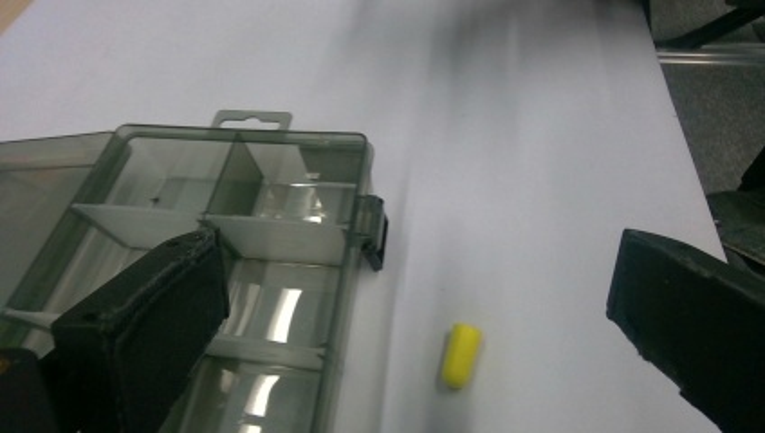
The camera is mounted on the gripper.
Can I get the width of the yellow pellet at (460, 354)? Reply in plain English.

That'd be about 12 millimetres.

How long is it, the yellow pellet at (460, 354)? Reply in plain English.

My estimate is 26 millimetres.

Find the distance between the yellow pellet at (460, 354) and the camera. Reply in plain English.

160 millimetres, roughly.

